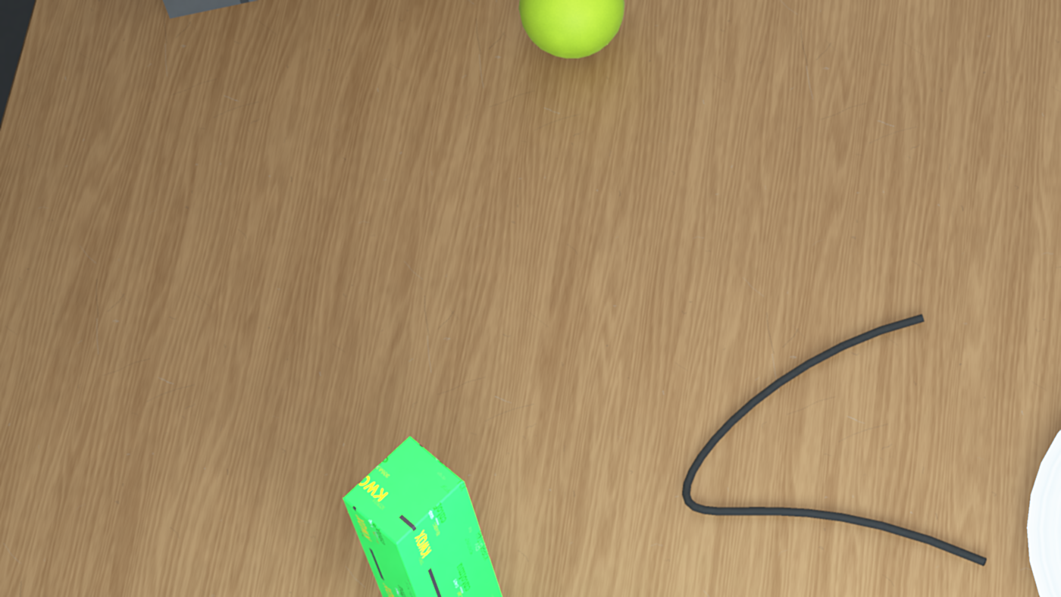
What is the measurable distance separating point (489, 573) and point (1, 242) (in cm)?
44.0

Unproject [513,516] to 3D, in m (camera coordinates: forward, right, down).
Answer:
(1.715, -0.010, 0.122)

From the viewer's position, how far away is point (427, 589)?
1554 mm

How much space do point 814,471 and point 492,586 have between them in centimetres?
20.9

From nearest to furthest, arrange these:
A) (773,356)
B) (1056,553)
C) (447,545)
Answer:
1. (447,545)
2. (1056,553)
3. (773,356)

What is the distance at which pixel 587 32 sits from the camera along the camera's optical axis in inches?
72.26

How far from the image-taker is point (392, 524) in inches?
59.30

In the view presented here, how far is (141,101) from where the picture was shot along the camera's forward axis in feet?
6.248

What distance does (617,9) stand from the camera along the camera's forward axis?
1844 mm

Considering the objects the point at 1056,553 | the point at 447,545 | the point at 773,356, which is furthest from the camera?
the point at 773,356

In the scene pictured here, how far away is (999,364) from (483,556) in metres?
0.336

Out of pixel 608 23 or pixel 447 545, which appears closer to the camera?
pixel 447 545

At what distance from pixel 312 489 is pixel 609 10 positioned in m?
0.343

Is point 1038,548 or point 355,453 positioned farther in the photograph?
point 355,453

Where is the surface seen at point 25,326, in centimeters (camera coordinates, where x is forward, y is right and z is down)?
(182.8, -30.1, 1.6)

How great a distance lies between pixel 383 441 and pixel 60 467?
190 millimetres

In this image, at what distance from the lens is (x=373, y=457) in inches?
68.80

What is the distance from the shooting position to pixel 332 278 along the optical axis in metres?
1.816

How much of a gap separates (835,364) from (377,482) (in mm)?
335

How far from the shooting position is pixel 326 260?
1.823 meters

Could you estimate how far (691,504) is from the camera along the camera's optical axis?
1.698 m

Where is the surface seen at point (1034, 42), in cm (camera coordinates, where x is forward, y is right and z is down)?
(183.4, 30.2, -15.3)

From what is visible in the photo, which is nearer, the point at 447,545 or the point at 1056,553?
the point at 447,545
